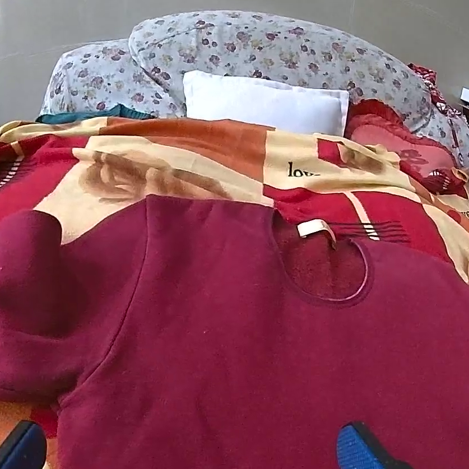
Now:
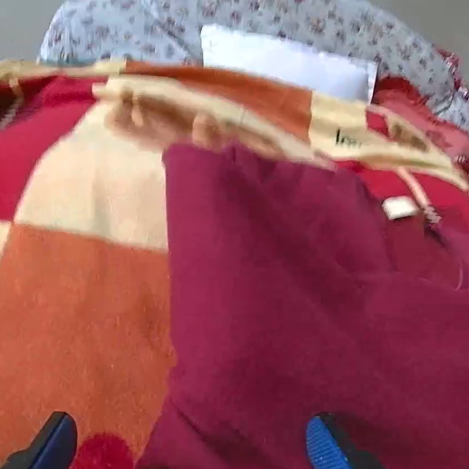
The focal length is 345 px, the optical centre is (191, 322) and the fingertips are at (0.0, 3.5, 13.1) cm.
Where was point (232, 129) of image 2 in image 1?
[177, 179]
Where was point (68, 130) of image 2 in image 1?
[51, 188]
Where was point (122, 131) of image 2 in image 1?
[92, 188]
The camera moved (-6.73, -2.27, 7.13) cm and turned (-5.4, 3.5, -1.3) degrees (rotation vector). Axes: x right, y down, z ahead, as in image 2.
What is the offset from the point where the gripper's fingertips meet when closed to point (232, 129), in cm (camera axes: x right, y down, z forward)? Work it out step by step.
Match in image 1: (177, 179)
Lens distortion: too large to triangulate
Depth by eye ≈ 26.8 cm
Right of the camera ≈ 3.5 cm
Down from the camera ≈ -16.9 cm
From the fingertips = (right, down, depth) - fingertips = (3.5, -16.9, 26.8) - (0.0, 3.5, 13.1) = (3.5, -20.4, 13.7) cm
Between the fingers? no
